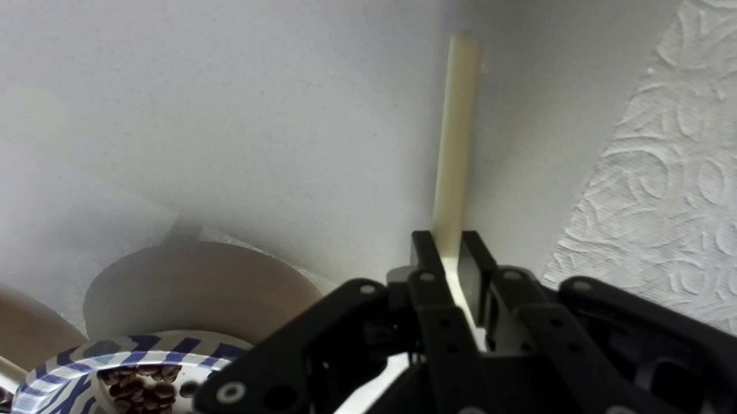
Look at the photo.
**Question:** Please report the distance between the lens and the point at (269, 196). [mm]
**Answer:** I'd estimate 174 mm.

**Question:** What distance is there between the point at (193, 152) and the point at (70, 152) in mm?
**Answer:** Around 45 mm, point to point.

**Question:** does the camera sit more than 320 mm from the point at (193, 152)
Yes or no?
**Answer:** no

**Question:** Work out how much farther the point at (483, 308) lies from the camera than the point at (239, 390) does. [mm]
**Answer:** It's 55 mm farther away.

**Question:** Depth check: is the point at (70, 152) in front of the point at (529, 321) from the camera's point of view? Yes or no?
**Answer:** no

